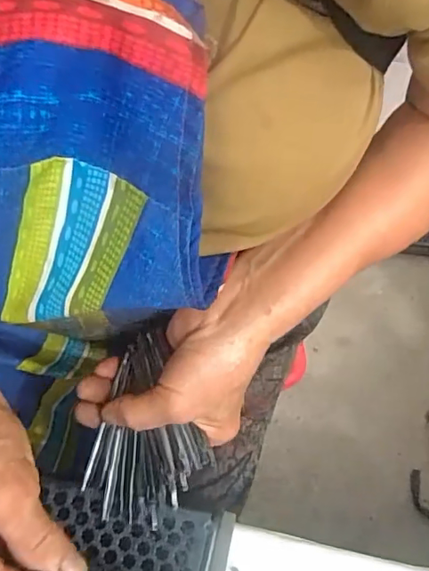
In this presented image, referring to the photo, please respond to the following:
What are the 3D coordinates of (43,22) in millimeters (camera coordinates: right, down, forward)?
(-53, -82, 168)

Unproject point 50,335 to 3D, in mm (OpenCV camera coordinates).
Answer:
(-135, 44, 427)

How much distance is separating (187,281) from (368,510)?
0.798 metres

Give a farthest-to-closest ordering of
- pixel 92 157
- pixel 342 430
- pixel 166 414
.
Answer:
pixel 342 430
pixel 166 414
pixel 92 157

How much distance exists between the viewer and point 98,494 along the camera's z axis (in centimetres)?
31.3

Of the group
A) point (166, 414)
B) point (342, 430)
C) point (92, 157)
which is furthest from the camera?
point (342, 430)

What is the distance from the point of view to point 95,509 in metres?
0.312

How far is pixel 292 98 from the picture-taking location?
221mm

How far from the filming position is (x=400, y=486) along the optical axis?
0.881 m

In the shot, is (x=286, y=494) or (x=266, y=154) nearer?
(x=266, y=154)

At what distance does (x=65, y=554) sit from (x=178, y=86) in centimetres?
21.5

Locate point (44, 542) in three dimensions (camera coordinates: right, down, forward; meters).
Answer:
(-0.080, 0.122, 0.236)

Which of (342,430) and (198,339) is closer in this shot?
(198,339)

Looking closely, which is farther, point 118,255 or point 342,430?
point 342,430

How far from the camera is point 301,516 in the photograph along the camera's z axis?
2.674 feet

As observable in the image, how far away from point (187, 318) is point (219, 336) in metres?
0.027

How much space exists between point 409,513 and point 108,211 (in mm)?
868

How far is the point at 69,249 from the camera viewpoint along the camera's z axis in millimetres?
238

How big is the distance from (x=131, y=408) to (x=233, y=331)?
0.255ft

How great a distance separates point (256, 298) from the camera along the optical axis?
0.956 ft

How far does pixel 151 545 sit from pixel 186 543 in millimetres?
21

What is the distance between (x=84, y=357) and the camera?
42.3 cm

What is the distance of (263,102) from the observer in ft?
0.710
